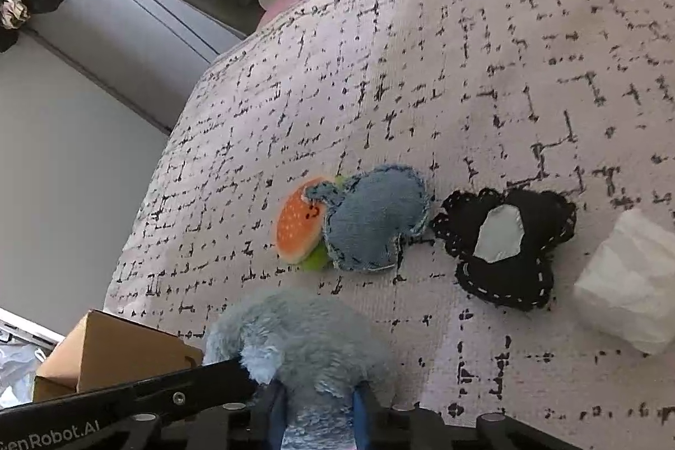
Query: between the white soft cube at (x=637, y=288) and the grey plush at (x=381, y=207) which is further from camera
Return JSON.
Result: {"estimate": "grey plush"}
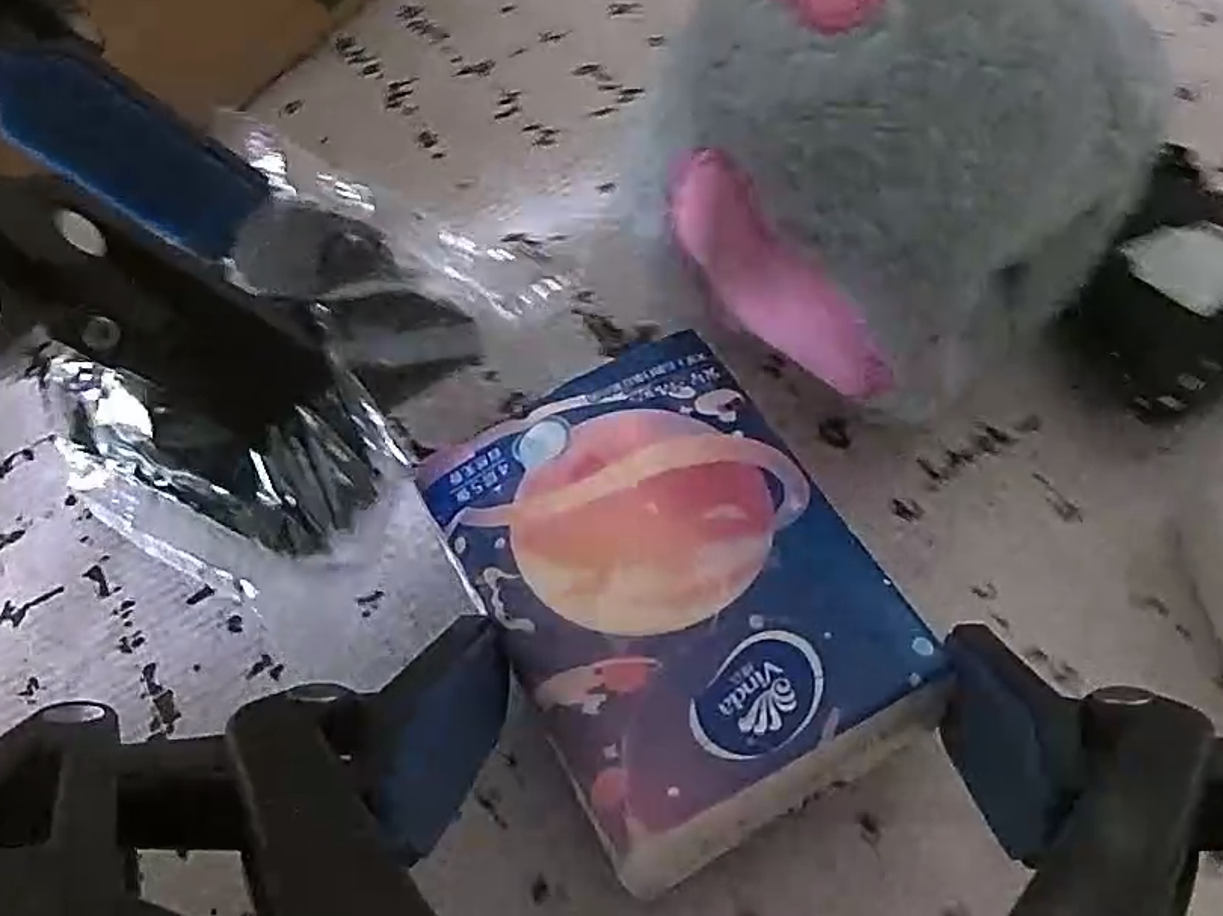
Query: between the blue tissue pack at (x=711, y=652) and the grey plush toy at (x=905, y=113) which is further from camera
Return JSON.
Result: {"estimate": "grey plush toy"}
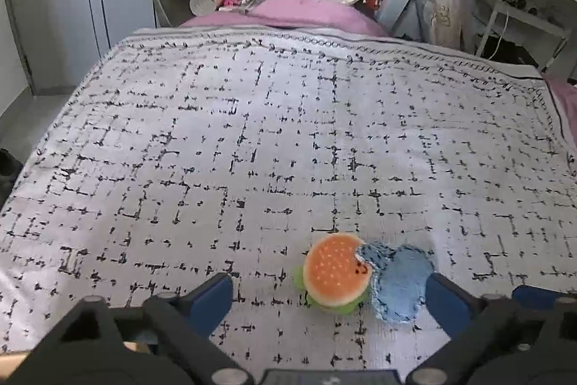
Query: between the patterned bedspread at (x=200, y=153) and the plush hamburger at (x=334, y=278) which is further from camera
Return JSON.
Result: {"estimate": "patterned bedspread"}
